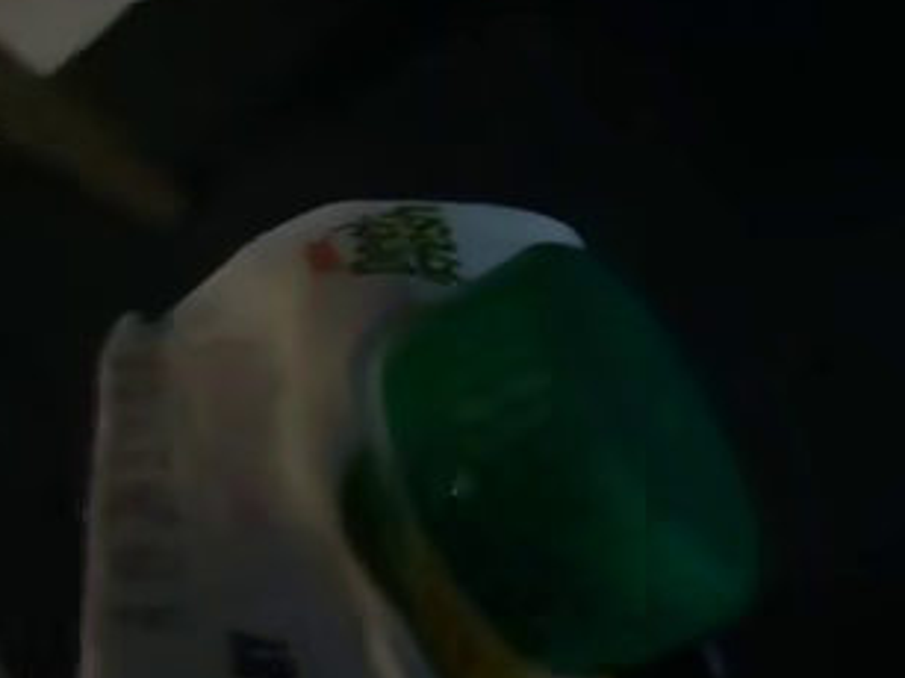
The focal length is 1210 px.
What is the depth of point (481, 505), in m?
0.073
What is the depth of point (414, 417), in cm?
7.7
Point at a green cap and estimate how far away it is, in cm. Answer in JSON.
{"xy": [558, 461], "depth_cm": 7.1}
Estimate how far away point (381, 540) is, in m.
0.076
